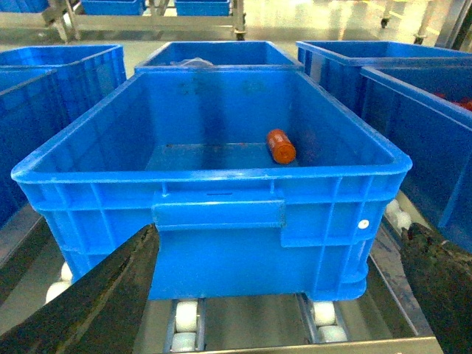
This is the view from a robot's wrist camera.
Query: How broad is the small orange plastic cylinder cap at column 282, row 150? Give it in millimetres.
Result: Somewhere near 40 mm.
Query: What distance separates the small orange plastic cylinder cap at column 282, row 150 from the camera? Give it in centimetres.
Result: 55.4 cm.
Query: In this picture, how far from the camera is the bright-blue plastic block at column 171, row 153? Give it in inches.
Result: 24.5 in, roughly.
